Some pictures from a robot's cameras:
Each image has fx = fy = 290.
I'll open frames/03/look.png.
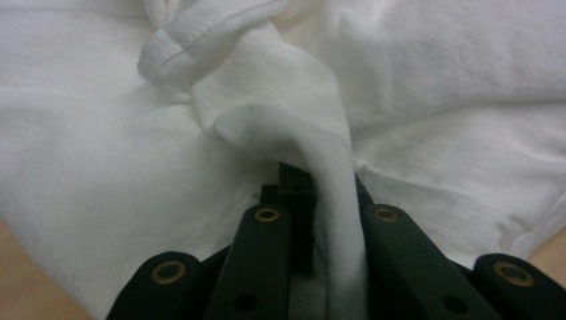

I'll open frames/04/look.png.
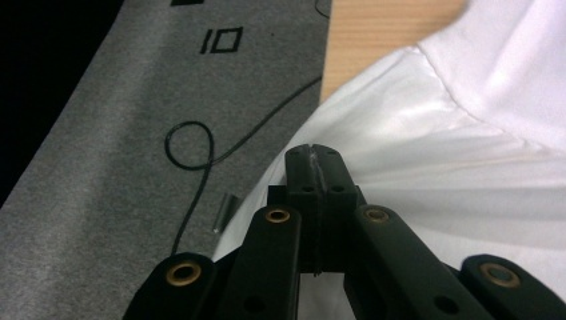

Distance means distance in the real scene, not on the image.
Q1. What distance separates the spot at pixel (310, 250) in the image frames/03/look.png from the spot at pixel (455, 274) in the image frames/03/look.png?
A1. 3.8cm

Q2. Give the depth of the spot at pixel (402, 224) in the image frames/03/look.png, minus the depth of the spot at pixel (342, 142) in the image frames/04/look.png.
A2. -5.4cm

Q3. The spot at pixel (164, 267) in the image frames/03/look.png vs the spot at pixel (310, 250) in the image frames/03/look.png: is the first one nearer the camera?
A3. yep

